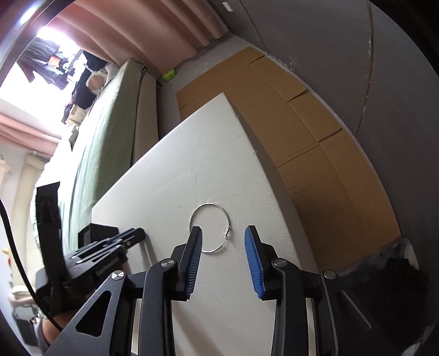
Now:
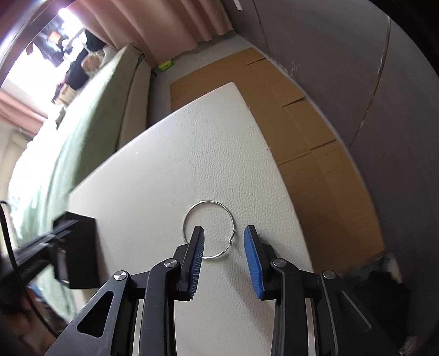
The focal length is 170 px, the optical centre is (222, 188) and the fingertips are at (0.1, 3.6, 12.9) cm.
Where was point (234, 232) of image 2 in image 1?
[229, 228]
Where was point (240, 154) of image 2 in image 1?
[231, 161]
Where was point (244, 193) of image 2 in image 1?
[236, 194]
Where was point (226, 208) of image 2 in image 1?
[222, 208]
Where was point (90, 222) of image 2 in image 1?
[113, 230]
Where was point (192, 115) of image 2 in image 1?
[191, 129]
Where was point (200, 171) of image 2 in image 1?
[200, 178]
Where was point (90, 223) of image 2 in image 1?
[112, 231]
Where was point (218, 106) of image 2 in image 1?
[212, 118]
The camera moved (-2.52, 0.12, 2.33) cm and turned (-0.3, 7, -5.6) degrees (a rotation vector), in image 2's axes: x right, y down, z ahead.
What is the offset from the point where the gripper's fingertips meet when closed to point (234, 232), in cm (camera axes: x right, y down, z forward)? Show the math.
In image 1: (229, 228)
Lens distortion: small
Corrected for the turn = (229, 228) rotated by (0.3, -7, 5.6) degrees = (204, 227)
Parallax in x = 204 - 234 = -30 px
Pixels from centre = 204 - 222 = -18 px
Depth = (focal length * move right - pixels from centre * move ahead) / parallax = (170 * (-2.52) - (-18) * 2.33) / (-30) = (-428.4 - (-41.94)) / (-30) = -386.46 / (-30) = 12.9 cm
Right of the camera = (x - centre x) * depth / focal length = (234 - 222) * 12.9 / 170 = 0.9 cm
Down from the camera = (y - centre y) * depth / focal length = (232 - 188) * 12.9 / 170 = 3.3 cm
Offset = (right, down, depth) - fingertips = (0.9, 3.3, 12.9) - (0.1, 3.6, 12.9) = (0.8, -0.3, 0.0) cm
Would the fingertips close on that exact spot? yes
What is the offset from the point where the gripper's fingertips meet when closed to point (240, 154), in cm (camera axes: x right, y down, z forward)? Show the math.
In image 1: (231, 161)
Lens distortion: small
Corrected for the turn = (231, 161) rotated by (0.3, -7, 5.6) degrees = (213, 160)
Parallax in x = 213 - 240 = -27 px
Pixels from centre = 213 - 222 = -9 px
Depth = (focal length * move right - pixels from centre * move ahead) / parallax = (170 * (-2.52) - (-9) * 2.33) / (-27) = (-428.4 - (-20.97)) / (-27) = -407.43 / (-27) = 15.1 cm
Right of the camera = (x - centre x) * depth / focal length = (240 - 222) * 15.1 / 170 = 1.6 cm
Down from the camera = (y - centre y) * depth / focal length = (154 - 188) * 15.1 / 170 = -3.0 cm
Offset = (right, down, depth) - fingertips = (1.6, -3.0, 15.1) - (0.1, 3.6, 12.9) = (1.5, -6.6, 2.2) cm
Would the fingertips close on that exact spot? no
